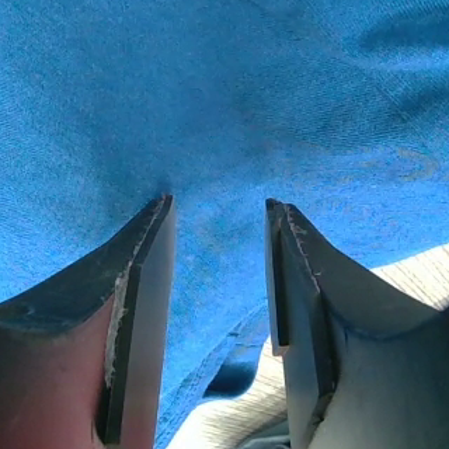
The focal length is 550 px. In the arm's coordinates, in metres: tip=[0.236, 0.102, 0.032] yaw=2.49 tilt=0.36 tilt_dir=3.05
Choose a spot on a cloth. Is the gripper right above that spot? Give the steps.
Cloth: at (59, 17)
Spot straight below the gripper: (212, 190)
Error right in the picture ≈ -0.032 m
Error up in the picture ≈ 0.057 m
Picture right, in the arm's axes = (cos(yaw), sin(yaw)) = (cos(2.49), sin(2.49)) = (-0.795, 0.606)
Picture up, in the arm's axes = (-sin(yaw), cos(yaw)) = (-0.606, -0.795)
Move = error right · picture right + error up · picture up = -0.032 · (-0.795, 0.606) + 0.057 · (-0.606, -0.795) = (-0.009, -0.065) m
Target = tip + move = (0.236, 0.102) + (-0.009, -0.065) = (0.227, 0.037) m
Length of the move = √((-0.009)² + (-0.065)²) = 0.066 m
Lined up (within 0.02 m)? 0.066 ≥ 0.02, so no
